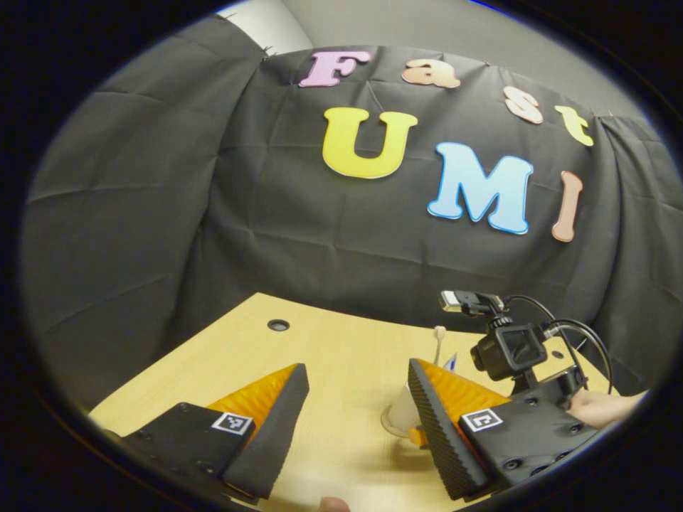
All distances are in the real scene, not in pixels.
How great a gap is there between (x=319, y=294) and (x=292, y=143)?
700mm

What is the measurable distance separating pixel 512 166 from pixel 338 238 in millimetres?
787

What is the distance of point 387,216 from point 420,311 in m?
0.430

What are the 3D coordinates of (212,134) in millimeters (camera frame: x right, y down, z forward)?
(-601, -625, 757)

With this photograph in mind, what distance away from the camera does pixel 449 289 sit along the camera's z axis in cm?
77.1

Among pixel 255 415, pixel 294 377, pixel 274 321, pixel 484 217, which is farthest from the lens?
pixel 484 217

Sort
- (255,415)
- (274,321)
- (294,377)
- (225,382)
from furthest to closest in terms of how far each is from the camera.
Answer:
(274,321) > (225,382) > (294,377) > (255,415)

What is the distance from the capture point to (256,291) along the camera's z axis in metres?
0.882

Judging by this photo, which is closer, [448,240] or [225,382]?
[225,382]

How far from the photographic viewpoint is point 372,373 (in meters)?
0.418

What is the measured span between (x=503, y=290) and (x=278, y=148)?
1121 mm

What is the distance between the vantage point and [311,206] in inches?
32.04

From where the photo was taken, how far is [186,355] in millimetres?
338

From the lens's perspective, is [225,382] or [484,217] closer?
[225,382]

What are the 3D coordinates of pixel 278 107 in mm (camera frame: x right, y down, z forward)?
(-303, -766, 786)

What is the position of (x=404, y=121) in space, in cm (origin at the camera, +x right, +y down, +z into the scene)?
(24.1, -61.7, 73.0)

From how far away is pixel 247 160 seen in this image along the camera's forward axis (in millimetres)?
826

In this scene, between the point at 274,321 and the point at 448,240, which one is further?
the point at 448,240

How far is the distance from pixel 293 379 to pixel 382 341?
500mm

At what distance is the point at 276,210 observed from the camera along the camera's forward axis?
83.1 centimetres

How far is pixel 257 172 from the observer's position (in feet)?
2.709

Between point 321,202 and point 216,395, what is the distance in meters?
0.746

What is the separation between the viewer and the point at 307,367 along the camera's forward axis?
0.408m
